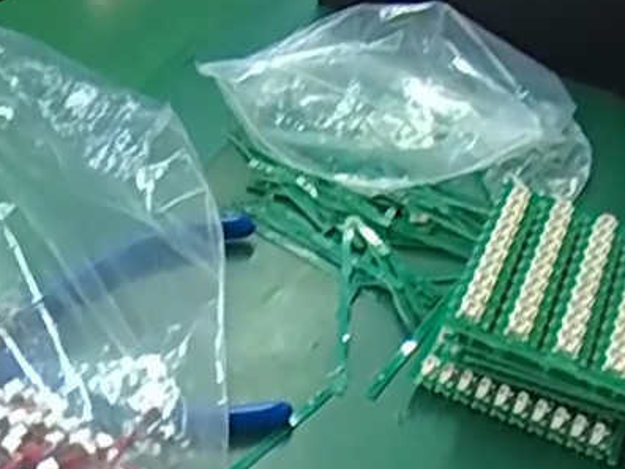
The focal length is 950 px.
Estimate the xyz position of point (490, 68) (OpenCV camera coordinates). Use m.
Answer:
(0.083, -0.077, 0.438)

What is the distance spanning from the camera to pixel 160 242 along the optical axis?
1.159 feet

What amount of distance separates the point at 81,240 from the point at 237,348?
77 millimetres

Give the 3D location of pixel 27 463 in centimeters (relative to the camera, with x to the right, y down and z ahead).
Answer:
(-8.4, 6.8, 28.8)

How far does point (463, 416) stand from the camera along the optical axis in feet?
1.169

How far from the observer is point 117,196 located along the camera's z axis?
354mm

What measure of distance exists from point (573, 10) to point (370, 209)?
0.181 metres

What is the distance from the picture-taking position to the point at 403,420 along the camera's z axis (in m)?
0.361

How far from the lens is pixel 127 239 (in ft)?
1.153

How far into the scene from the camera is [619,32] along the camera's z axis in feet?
1.649

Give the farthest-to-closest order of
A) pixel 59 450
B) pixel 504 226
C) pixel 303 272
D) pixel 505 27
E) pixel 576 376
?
pixel 505 27 > pixel 303 272 > pixel 504 226 > pixel 576 376 > pixel 59 450

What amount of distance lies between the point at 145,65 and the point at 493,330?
0.263 metres

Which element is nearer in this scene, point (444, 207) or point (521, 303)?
point (521, 303)

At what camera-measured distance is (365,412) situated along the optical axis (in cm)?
36.6

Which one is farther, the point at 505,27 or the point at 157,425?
the point at 505,27

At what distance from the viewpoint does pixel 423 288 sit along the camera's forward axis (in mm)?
404

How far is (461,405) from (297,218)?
0.121 m

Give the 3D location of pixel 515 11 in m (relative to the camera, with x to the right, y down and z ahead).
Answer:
(0.114, -0.125, 0.527)

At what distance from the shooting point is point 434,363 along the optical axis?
0.363m

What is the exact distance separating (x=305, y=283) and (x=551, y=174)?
0.146 m

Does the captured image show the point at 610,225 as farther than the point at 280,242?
No

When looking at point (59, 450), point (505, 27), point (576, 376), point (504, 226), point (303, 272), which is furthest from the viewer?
point (505, 27)
